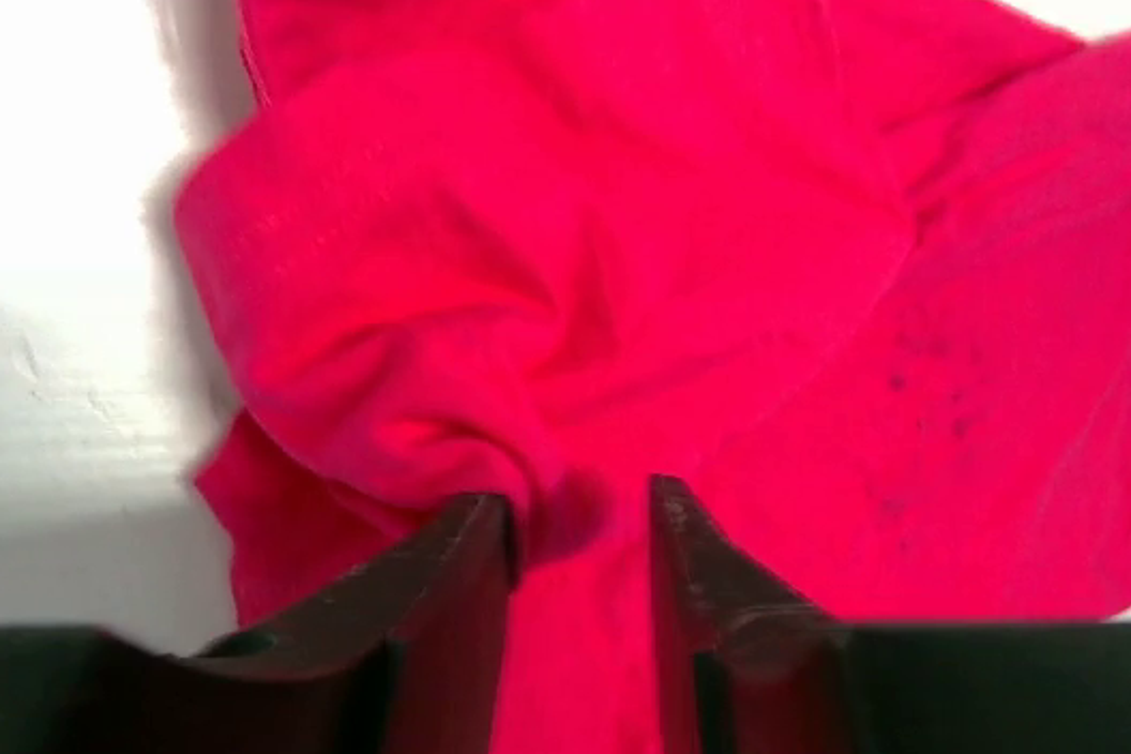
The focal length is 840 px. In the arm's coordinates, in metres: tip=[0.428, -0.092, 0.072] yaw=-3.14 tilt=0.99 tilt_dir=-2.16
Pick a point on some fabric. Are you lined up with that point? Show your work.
Fabric: at (622, 178)
Spot straight below the gripper: (528, 480)
Gap right in the image: about 0.038 m
Gap up in the image: about 0.061 m
Image right, in the arm's axes = (cos(yaw), sin(yaw)) = (cos(-3.14), sin(-3.14)) = (-1.000, -0.002)
Image up, in the arm's axes = (-sin(yaw), cos(yaw)) = (0.002, -1.000)
Move = gap right * image right + gap up * image up = 0.038 * (-1.000, -0.002) + 0.061 * (0.002, -1.000) = (-0.038, -0.061) m
New position = tip + move = (0.428, -0.092) + (-0.038, -0.061) = (0.390, -0.153) m
Distance to move = sqrt((-0.038)^2 + (-0.061)^2) = 0.072 m
Lined up (within 0.02 m)? 0.072 >= 0.02, so no
